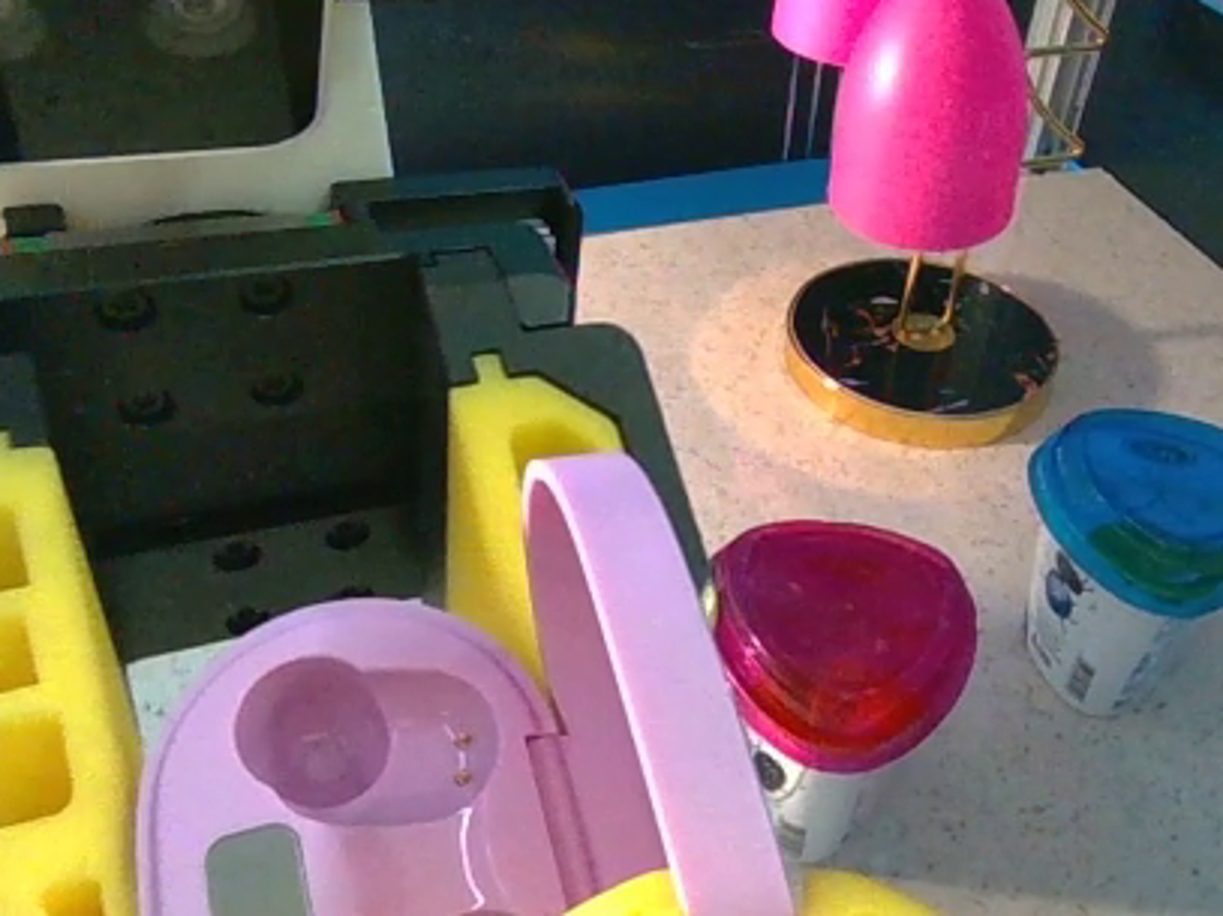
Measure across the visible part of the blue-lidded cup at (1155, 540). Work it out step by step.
True size: about 11.4 cm
Endpoints: (1155, 412), (1155, 689)
Size in pixels = 689 - 412 = 277 px
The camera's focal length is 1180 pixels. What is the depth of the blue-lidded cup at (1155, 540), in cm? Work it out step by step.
Depth = focal length * true size / size in pixels = 1180 * 11.4 / 277 = 48.6 cm
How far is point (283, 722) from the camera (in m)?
0.12
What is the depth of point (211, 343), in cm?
14.8
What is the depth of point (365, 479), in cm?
17.4
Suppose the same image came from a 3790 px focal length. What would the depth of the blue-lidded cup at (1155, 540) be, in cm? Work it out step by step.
Depth = focal length * true size / size in pixels = 3790 * 11.4 / 277 = 156.0 cm
